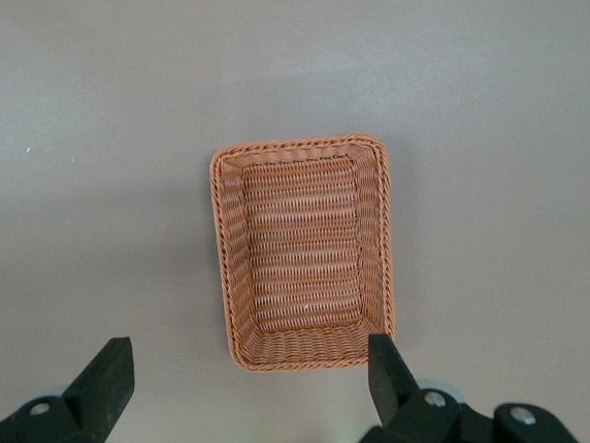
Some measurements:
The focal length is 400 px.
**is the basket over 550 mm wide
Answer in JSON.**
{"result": false}

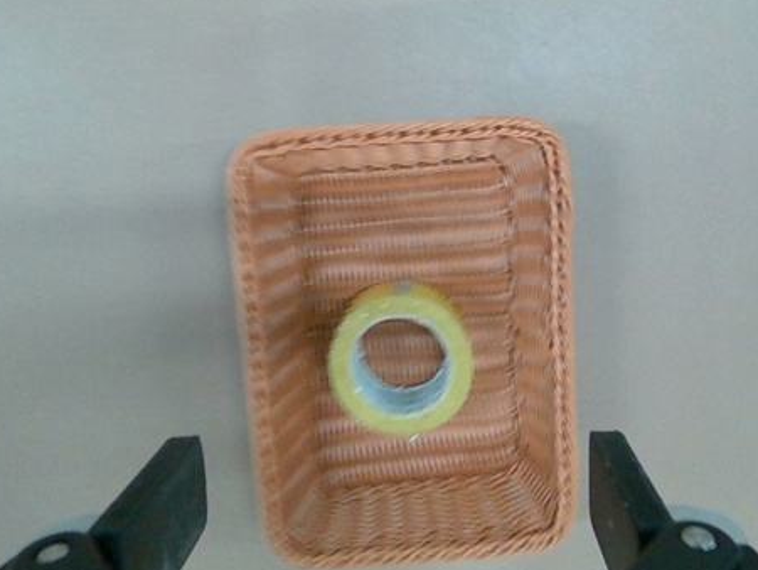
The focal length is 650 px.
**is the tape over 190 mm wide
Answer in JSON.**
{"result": false}

